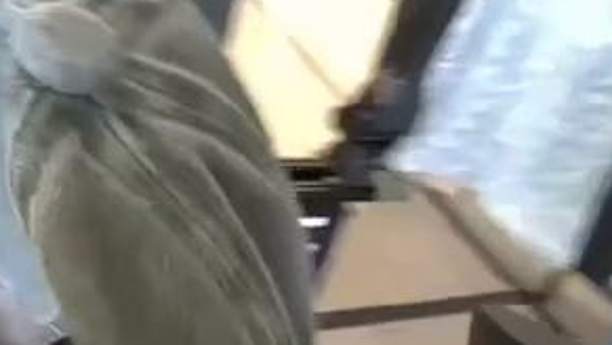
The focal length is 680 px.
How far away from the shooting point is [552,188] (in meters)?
2.485

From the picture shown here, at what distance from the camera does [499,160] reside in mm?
2700

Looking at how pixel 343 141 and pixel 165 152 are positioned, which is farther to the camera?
pixel 343 141

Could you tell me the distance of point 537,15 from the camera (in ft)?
8.244

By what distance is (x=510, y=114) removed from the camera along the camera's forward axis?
2640 millimetres

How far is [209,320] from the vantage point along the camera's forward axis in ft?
0.288

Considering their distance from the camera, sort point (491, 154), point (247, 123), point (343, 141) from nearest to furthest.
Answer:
point (247, 123) < point (343, 141) < point (491, 154)

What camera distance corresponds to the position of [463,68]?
106.21 inches

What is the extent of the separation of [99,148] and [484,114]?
2.774m

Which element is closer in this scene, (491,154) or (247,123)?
(247,123)

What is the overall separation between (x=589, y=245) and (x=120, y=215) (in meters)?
2.510

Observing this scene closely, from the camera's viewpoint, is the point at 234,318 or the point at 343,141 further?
the point at 343,141

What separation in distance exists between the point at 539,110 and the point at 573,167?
250mm

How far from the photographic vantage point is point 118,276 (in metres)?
0.083

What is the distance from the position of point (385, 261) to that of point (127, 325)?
2268mm

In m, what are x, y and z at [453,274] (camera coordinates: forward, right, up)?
(2.362, 0.504, -0.354)

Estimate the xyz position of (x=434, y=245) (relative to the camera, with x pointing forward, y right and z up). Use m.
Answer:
(2.492, 0.462, -0.266)

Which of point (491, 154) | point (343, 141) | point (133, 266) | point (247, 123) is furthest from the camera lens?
point (491, 154)

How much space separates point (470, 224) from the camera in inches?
106.01

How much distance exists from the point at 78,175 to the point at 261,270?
0.029m

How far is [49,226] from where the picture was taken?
8.1 cm

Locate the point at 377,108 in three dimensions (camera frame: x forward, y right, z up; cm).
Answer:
(83.3, 8.4, 7.6)
